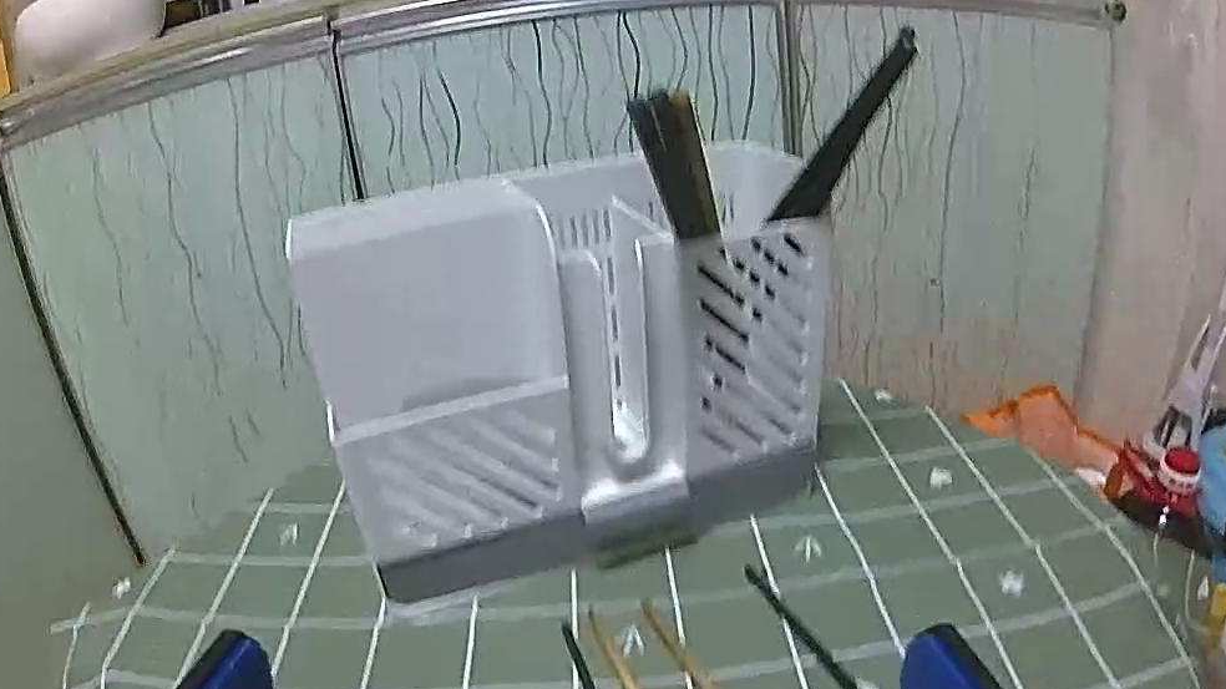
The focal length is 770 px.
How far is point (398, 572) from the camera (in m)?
0.348
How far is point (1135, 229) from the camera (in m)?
0.732
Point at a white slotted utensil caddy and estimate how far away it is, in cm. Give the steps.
Location: (550, 384)
Edges: (328, 415), (827, 296)
Size in the image = sqrt((827 - 328)^2 + (415 - 296)^2) = 513 px
Physical size: about 23.7 cm
Depth = focal length * physical size / size in the image = 770 * 23.7 / 513 = 35.6 cm
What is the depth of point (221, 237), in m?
0.753
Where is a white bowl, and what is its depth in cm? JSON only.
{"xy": [106, 8], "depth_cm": 62.0}
